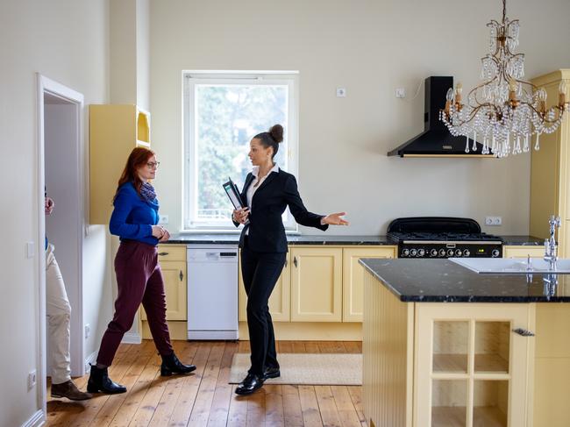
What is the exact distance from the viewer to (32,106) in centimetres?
321

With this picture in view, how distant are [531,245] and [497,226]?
556mm

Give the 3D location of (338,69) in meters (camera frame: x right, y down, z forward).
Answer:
(0.48, -1.27, 5.43)

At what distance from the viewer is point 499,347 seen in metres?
2.47

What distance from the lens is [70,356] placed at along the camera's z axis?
162 inches

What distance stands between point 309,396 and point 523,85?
340 cm

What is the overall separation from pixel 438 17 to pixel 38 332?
4154mm

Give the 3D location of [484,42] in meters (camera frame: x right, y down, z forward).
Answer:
(1.77, -1.51, 5.44)

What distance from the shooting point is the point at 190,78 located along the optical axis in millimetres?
5512

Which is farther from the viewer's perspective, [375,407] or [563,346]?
[375,407]

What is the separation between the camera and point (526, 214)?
554 centimetres

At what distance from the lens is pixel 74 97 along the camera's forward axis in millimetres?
3945

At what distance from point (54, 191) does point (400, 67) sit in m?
3.10

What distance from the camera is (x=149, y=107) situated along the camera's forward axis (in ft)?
17.7

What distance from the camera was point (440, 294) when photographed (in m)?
2.42

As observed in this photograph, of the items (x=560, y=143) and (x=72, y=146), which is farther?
(x=560, y=143)

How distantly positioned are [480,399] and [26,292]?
2.25 meters

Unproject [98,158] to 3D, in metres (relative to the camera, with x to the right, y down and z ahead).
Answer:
(-1.31, -0.39, 4.31)

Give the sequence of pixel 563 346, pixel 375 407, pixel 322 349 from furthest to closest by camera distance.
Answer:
pixel 322 349, pixel 375 407, pixel 563 346

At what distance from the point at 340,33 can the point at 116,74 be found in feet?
6.44

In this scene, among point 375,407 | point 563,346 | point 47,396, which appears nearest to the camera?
point 563,346

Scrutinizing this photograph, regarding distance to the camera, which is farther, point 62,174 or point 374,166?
point 374,166

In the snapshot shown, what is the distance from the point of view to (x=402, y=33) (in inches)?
213
